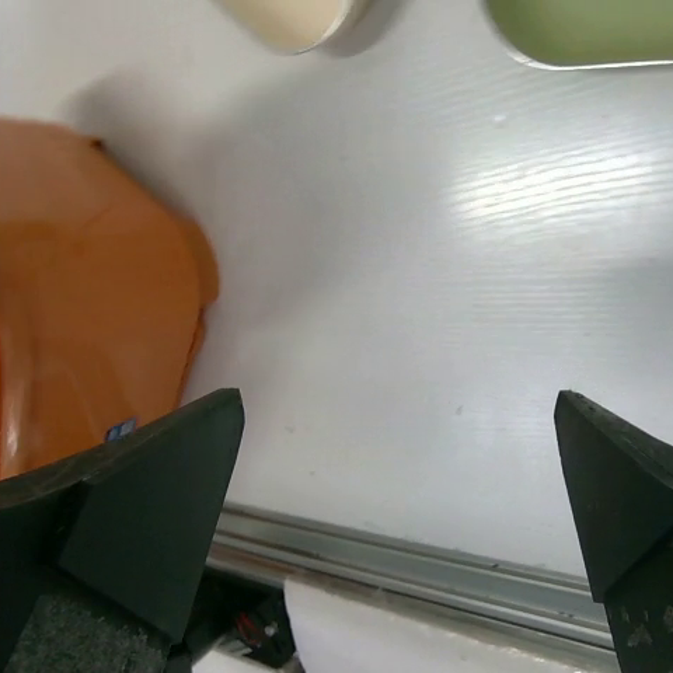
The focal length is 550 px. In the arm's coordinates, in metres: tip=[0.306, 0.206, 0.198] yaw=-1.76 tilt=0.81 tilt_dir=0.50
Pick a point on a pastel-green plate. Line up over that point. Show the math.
Pastel-green plate: at (560, 34)
Where the gripper would land: (594, 291)
Gap right in the image: about -0.024 m
Gap up in the image: about 0.125 m
Image right, in the arm's axes = (cos(yaw), sin(yaw)) = (cos(-1.76), sin(-1.76)) = (-0.188, -0.982)
Image up, in the arm's axes = (-sin(yaw), cos(yaw)) = (0.982, -0.188)
Move = gap right * image right + gap up * image up = -0.024 * (-0.188, -0.982) + 0.125 * (0.982, -0.188) = (0.127, 0.000) m
New position = tip + move = (0.306, 0.206) + (0.127, 0.000) = (0.433, 0.206) m
Length of the move = sqrt(0.127^2 + 0.000^2) = 0.127 m
Lined up before the move (within 0.02 m)? 0.127 >= 0.02, so no
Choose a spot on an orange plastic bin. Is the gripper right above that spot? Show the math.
Orange plastic bin: at (86, 283)
Where the gripper would land: (594, 291)
Gap right in the image: about -0.282 m
Gap up in the image: about -0.005 m
Image right, in the arm's axes = (cos(yaw), sin(yaw)) = (cos(-1.76), sin(-1.76)) = (-0.188, -0.982)
Image up, in the arm's axes = (-sin(yaw), cos(yaw)) = (0.982, -0.188)
Move = gap right * image right + gap up * image up = -0.282 * (-0.188, -0.982) + (-0.005) * (0.982, -0.188) = (0.048, 0.278) m
New position = tip + move = (0.306, 0.206) + (0.048, 0.278) = (0.354, 0.484) m
Length of the move = sqrt(0.048^2 + 0.278^2) = 0.282 m
Lined up (within 0.02 m)? 0.282 >= 0.02, so no
